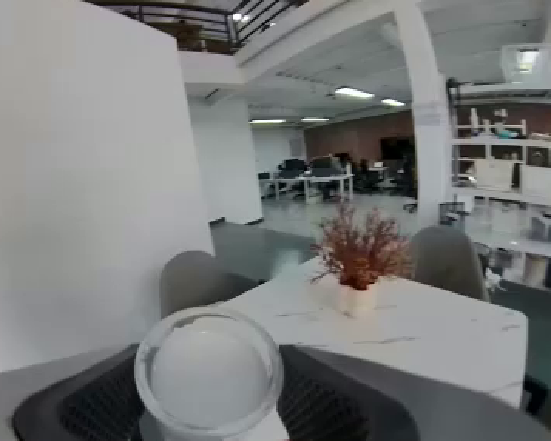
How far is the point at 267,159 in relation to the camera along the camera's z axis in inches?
204.42

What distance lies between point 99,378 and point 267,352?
68 mm

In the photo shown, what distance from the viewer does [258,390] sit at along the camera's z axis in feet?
0.268

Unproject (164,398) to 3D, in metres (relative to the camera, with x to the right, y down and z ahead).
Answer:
(-0.039, 0.071, 0.069)

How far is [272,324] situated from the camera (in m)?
0.543

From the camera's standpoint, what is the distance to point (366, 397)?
0.056m

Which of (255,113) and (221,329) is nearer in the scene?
(221,329)

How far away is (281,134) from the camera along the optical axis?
5286mm

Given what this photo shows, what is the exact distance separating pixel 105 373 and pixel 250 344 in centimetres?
6.0

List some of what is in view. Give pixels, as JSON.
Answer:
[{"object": "clear cup", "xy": [209, 380]}]

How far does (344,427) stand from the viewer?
5.8 centimetres

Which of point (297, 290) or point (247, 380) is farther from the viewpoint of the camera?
point (297, 290)

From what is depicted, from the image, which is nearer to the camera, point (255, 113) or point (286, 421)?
point (286, 421)

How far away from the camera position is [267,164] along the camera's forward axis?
519.8 centimetres

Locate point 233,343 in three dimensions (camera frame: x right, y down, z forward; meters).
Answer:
(-0.016, 0.053, 0.092)

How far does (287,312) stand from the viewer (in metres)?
0.589

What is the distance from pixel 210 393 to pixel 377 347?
1.587 ft
